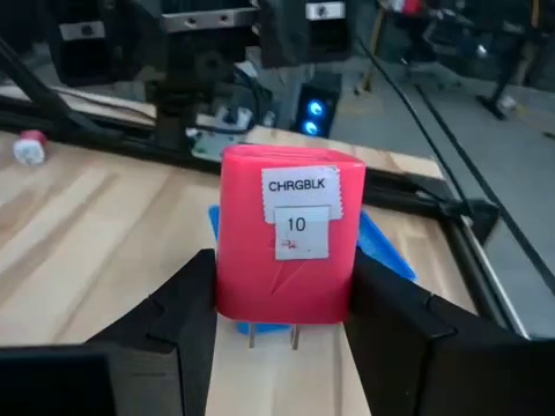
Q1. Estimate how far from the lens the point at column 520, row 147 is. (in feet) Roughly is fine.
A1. 10 feet.

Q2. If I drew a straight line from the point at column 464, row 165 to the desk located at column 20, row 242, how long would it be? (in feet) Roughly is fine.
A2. 9 feet.

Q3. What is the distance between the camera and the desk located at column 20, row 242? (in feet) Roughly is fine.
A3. 1 foot.

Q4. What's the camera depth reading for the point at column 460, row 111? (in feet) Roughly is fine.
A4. 12 feet.

